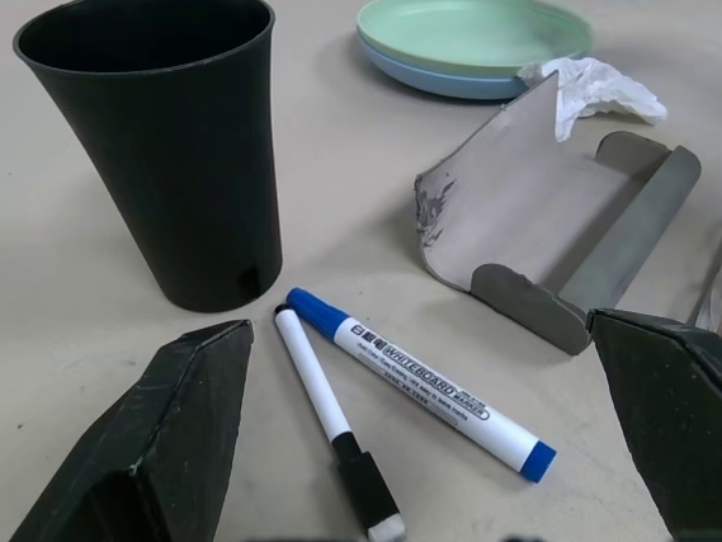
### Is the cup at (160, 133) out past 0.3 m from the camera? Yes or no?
No.

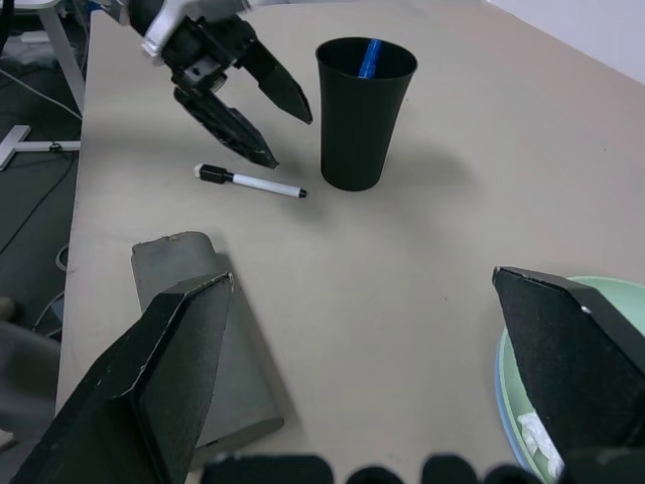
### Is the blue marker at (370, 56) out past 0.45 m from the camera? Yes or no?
No.

